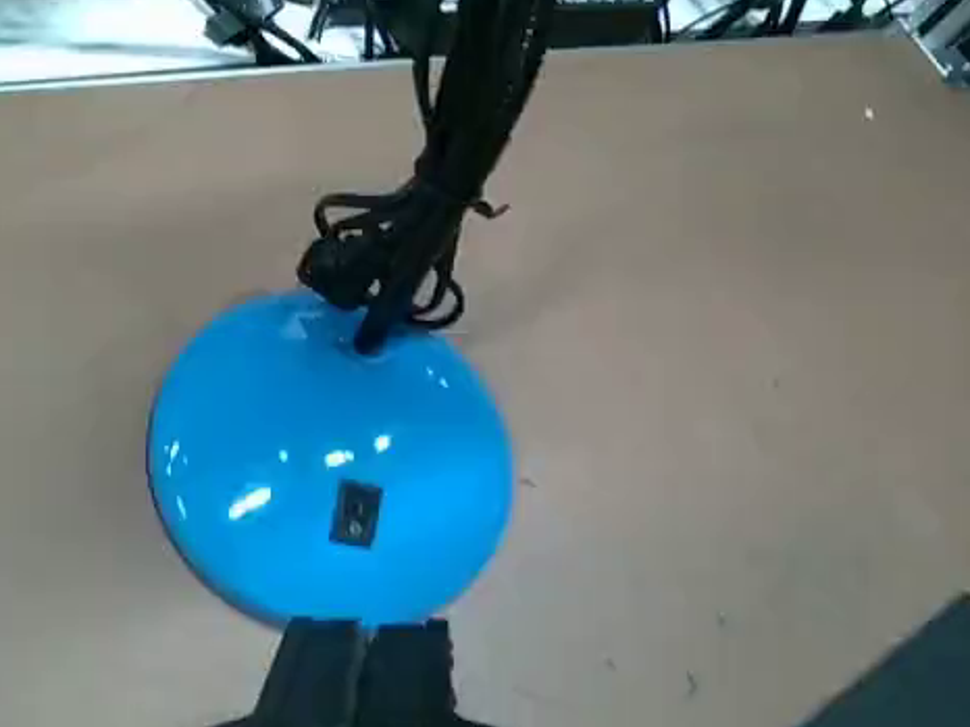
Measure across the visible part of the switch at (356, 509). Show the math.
True size: about 2.0 cm
Edges: (351, 543), (361, 484)
Size in the image = sqrt((361 - 351)^2 + (543 - 484)^2) = 60 px
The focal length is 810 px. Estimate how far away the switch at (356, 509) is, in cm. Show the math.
Depth = focal length * true size / size in the image = 810 * 2.0 / 60 = 27.0 cm
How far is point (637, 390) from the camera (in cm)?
38.2
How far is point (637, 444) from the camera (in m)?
0.366
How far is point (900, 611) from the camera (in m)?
0.377
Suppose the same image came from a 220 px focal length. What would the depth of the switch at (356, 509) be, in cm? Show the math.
Depth = focal length * true size / size in the image = 220 * 2.0 / 60 = 7.3 cm
